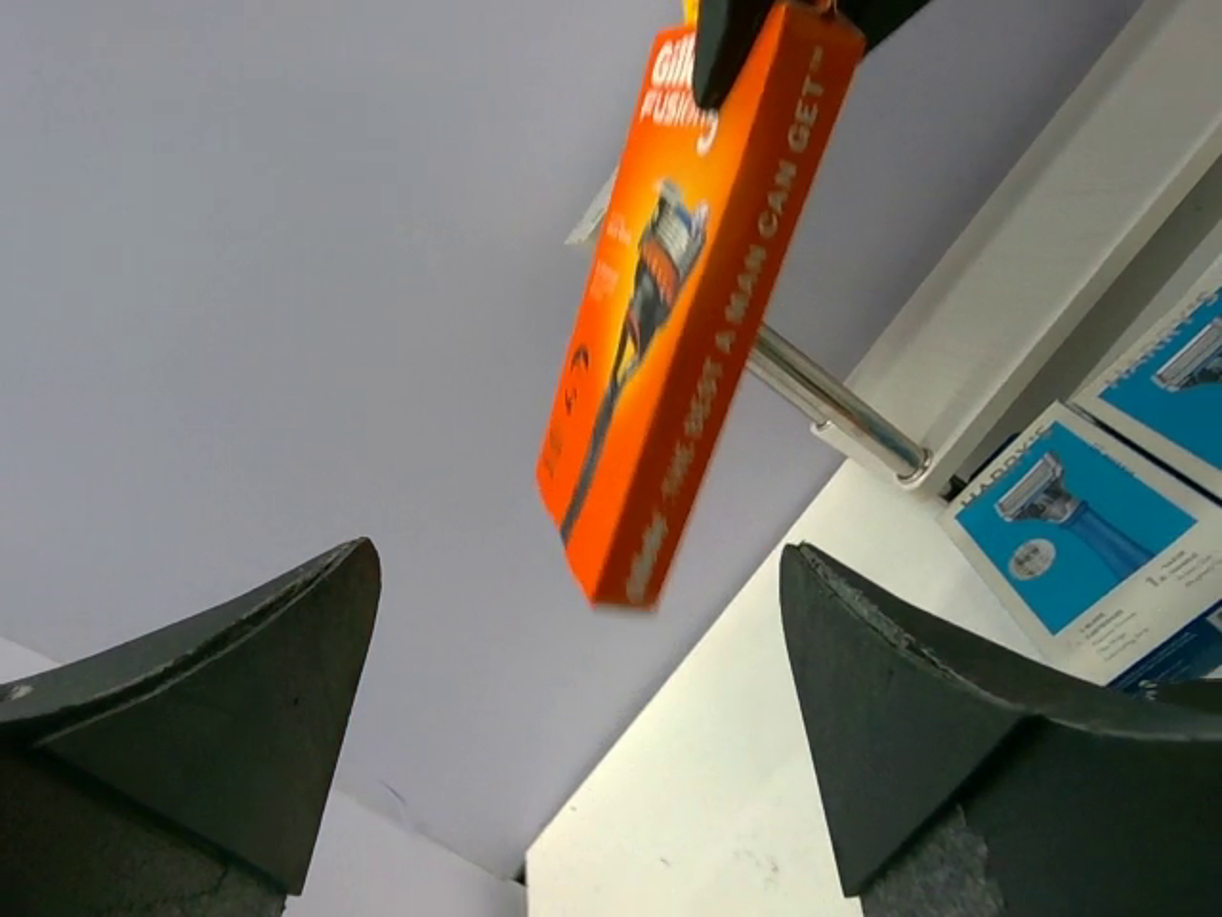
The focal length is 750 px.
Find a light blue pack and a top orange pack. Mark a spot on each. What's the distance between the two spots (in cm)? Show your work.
Light blue pack: pixel (1093, 543), depth: about 41.0 cm
Top orange pack: pixel (711, 186), depth: about 20.2 cm
Offset across the image: about 26.7 cm
Depth offset = 41.0 - 20.2 = 20.8 cm
Straight-line distance = sqrt(offset across the image^2 + depth offset^2) = sqrt(26.7^2 + 20.8^2) = 33.8 cm
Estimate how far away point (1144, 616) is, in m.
0.362
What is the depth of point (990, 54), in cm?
65.0
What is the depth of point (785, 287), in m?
0.687
